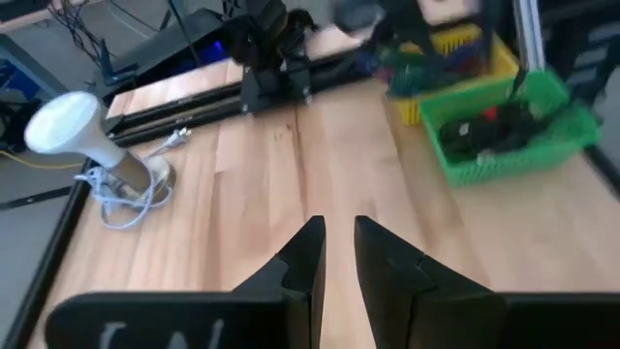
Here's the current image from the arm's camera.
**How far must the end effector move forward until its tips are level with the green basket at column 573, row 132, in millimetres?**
Approximately 229 millimetres.

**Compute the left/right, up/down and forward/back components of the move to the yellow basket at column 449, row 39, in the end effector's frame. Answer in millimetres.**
Right by 184 millimetres, up by 89 millimetres, forward by 391 millimetres.

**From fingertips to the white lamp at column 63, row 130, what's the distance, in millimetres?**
Approximately 417 millimetres.

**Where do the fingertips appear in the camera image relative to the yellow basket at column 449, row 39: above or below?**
Below.

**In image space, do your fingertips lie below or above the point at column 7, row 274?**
Above.

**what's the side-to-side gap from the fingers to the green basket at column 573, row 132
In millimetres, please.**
Right by 265 millimetres.

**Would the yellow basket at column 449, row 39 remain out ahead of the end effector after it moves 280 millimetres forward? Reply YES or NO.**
YES.

